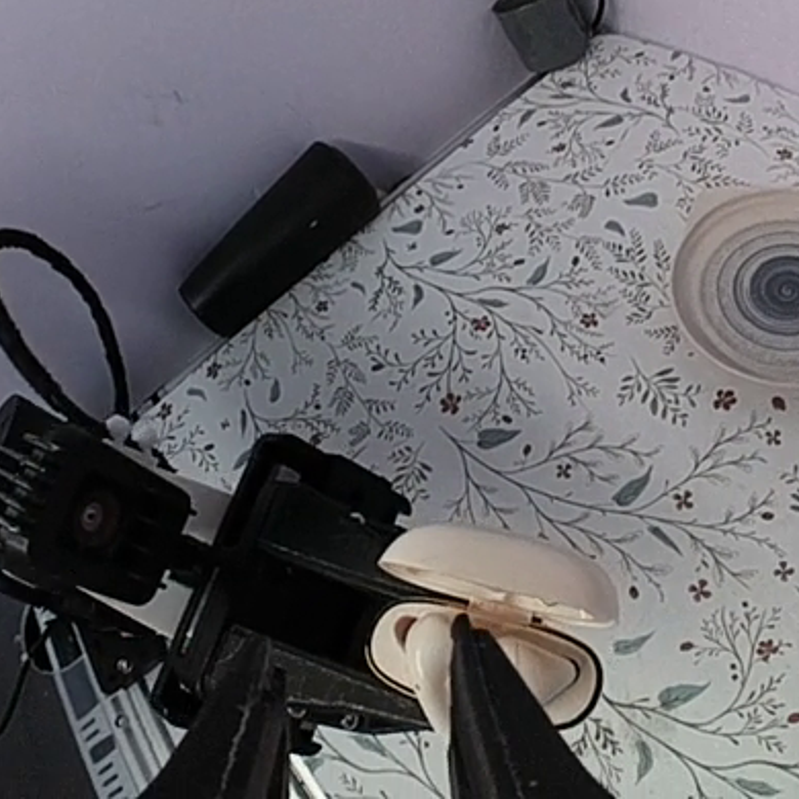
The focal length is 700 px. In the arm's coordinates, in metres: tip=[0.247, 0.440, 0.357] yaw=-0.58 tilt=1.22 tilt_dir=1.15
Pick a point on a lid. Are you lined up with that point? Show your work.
Lid: pixel (498, 572)
Spot straight below the gripper: (607, 762)
Gap right in the image ≈ 0.013 m, ignoring height (the point only appears left of the landing spot because of the viewpoint)
Gap up in the image ≈ 0.024 m
Image right, in the arm's axes = (cos(yaw), sin(yaw)) = (cos(-0.58), sin(-0.58)) = (0.836, -0.548)
Image up, in the arm's axes = (-sin(yaw), cos(yaw)) = (0.548, 0.836)
Move = gap right × image right + gap up × image up = 0.013 × (0.836, -0.548) + 0.024 × (0.548, 0.836) = (0.024, 0.013) m
New position = tip + move = (0.247, 0.440) + (0.024, 0.013) = (0.271, 0.453) m
Distance to move = √(0.024² + 0.013²) = 0.027 m
Lined up (within 0.02 m)? 0.027 ≥ 0.02, so no
